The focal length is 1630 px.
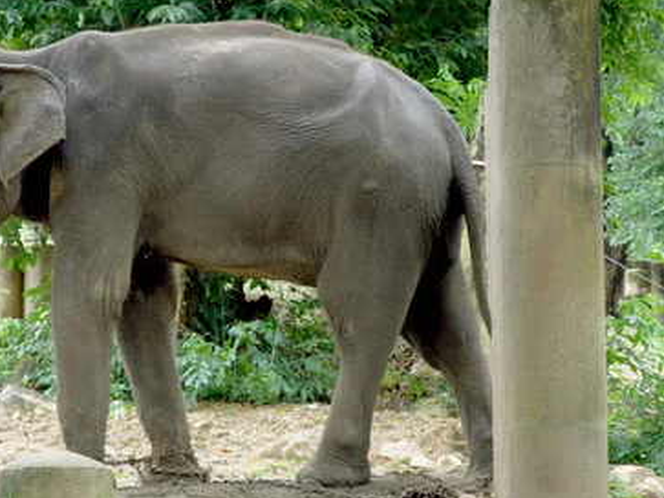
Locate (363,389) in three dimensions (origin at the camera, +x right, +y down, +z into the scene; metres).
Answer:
(0.14, 0.62, 7.22)

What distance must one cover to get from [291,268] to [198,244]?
441 millimetres

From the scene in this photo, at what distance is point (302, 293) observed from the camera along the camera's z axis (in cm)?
1206

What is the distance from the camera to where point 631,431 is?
28.5ft

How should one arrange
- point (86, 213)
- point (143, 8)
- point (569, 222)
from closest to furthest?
point (569, 222), point (86, 213), point (143, 8)

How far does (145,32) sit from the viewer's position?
24.6 feet

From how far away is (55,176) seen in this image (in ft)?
23.5

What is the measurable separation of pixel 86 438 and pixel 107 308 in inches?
22.4

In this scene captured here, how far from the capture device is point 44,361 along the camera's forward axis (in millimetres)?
11321

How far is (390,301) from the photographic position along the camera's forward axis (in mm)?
7136

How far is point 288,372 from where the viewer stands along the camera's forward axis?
11.2 meters

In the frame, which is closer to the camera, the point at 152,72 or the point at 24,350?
the point at 152,72

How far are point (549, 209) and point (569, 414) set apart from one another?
0.66 metres

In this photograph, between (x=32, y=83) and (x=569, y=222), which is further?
(x=32, y=83)

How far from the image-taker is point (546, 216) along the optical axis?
5279 millimetres

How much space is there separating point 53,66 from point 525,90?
9.12 ft

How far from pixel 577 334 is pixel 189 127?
2569mm

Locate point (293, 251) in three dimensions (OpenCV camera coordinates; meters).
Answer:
(-0.17, 0.01, 7.32)

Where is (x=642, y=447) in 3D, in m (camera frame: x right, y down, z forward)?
(1.60, 1.02, 8.46)

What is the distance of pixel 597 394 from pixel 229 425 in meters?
5.17

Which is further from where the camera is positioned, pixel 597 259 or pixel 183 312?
pixel 183 312

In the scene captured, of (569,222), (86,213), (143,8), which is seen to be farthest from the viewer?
(143,8)

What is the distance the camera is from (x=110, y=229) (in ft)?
23.2
